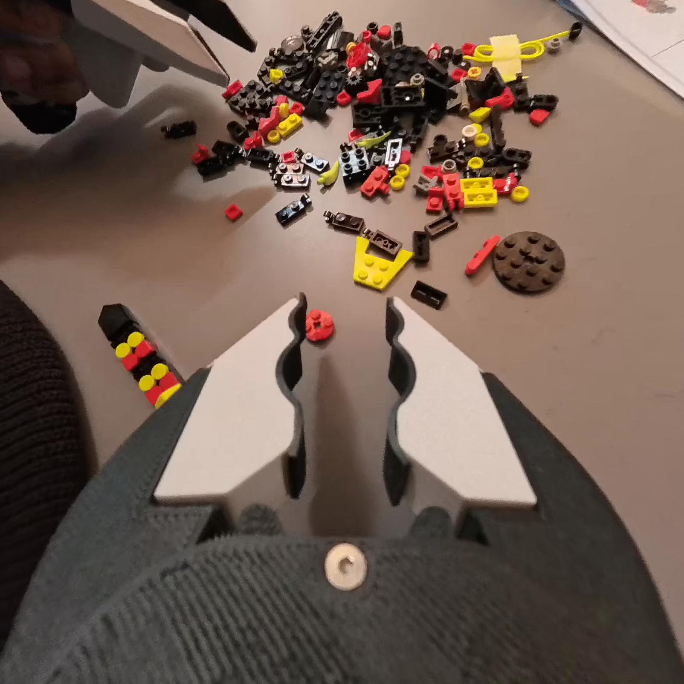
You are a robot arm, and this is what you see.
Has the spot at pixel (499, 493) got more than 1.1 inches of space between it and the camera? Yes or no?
Yes
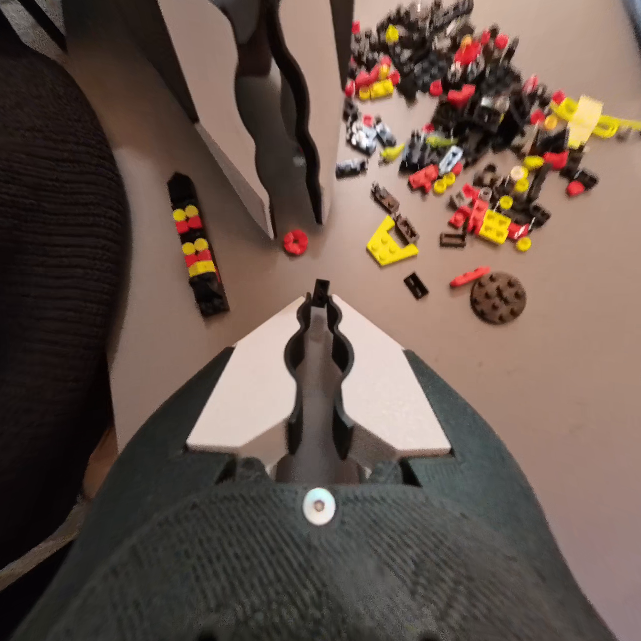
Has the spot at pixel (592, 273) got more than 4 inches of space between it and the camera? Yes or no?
Yes
